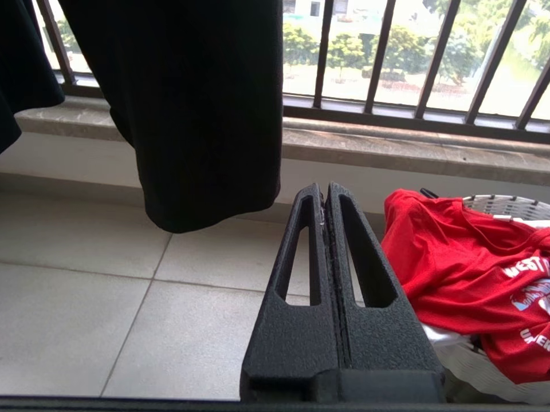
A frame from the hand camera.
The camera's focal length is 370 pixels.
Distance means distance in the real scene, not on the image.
direct distance point (228, 35)–point (544, 214) = 69.0 cm.
nearer item, point (308, 56) vs point (228, 35) = Point (228, 35).
measured distance point (308, 56) to point (421, 296) = 64.1 cm.
depth to point (476, 23) = 80.7 cm.
depth separation point (209, 174) to point (544, 214) = 33.2 cm.
viewer distance to point (421, 296) = 51.2 cm.
range to point (140, 224) = 109.2 cm.
